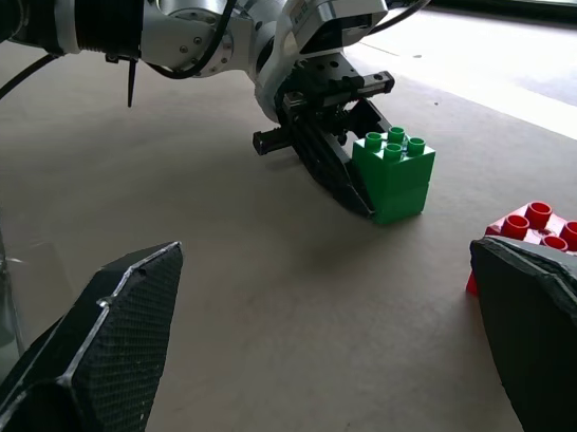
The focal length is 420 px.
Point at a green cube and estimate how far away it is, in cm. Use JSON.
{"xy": [394, 162], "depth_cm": 21.9}
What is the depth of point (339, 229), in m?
0.24
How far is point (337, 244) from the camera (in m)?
0.23
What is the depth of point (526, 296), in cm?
7.5
